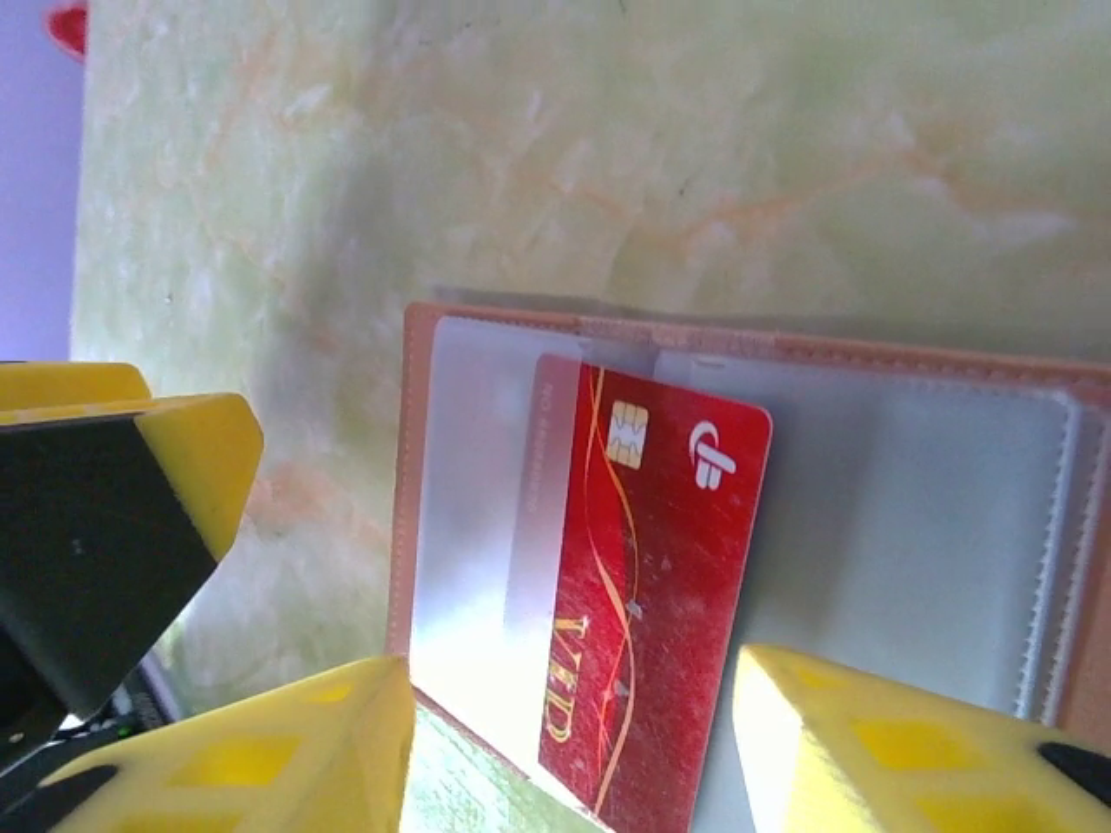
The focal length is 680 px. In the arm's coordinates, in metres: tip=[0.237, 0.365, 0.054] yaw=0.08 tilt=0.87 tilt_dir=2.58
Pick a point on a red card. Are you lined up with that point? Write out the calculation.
Red card: at (651, 592)
Going straight down, the gripper lands at: (705, 631)
Gap right in the picture: about -0.012 m
Gap up in the picture: about 0.005 m
Picture right, in the arm's axes = (cos(yaw), sin(yaw)) = (cos(0.08), sin(0.08)) = (0.997, 0.080)
Picture up, in the arm's axes = (-sin(yaw), cos(yaw)) = (-0.080, 0.997)
Move = gap right * picture right + gap up * picture up = -0.012 * (0.997, 0.080) + 0.005 * (-0.080, 0.997) = (-0.012, 0.004) m
Goal = tip + move = (0.237, 0.365) + (-0.012, 0.004) = (0.225, 0.369) m
Distance to move = sqrt((-0.012)^2 + 0.004^2) = 0.013 m
Lined up (within 0.02 m)? 0.013 < 0.02, so yes
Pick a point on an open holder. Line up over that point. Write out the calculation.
Open holder: at (920, 523)
Going straight down, the gripper lands at: (705, 631)
Gap right in the picture: about 0.034 m
Gap up in the picture: about 0.019 m
Picture right, in the arm's axes = (cos(yaw), sin(yaw)) = (cos(0.08), sin(0.08)) = (0.997, 0.080)
Picture up, in the arm's axes = (-sin(yaw), cos(yaw)) = (-0.080, 0.997)
Move = gap right * picture right + gap up * picture up = 0.034 * (0.997, 0.080) + 0.019 * (-0.080, 0.997) = (0.032, 0.022) m
Goal = tip + move = (0.237, 0.365) + (0.032, 0.022) = (0.269, 0.387) m
Distance to move = sqrt(0.032^2 + 0.022^2) = 0.039 m
Lined up to begin with (within 0.02 m)? 0.039 >= 0.02, so no
